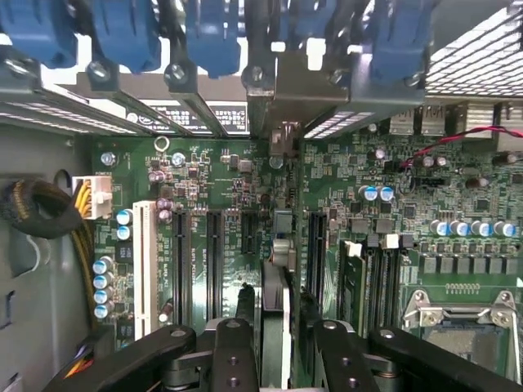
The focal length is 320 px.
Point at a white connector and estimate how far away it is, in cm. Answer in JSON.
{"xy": [144, 210], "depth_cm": 18.3}
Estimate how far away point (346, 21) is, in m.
0.074
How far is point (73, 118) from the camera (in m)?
0.125
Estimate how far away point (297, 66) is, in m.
0.083
